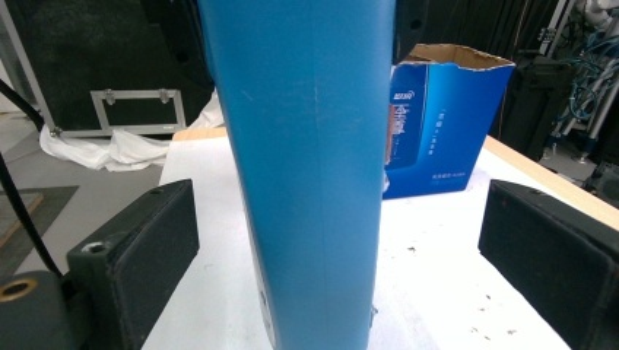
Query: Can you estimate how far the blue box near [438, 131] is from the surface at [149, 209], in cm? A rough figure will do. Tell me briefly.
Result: Roughly 33 centimetres in a straight line.
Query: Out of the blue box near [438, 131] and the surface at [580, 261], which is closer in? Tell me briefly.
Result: I'd say the surface at [580, 261].
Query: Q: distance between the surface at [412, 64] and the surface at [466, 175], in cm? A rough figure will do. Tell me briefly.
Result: 18 centimetres
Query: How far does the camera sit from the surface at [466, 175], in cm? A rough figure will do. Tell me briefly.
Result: That's 40 centimetres.
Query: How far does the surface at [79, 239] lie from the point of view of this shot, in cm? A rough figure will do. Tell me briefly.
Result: Roughly 126 centimetres from the viewpoint.
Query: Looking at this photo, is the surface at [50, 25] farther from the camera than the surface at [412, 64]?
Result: Yes.
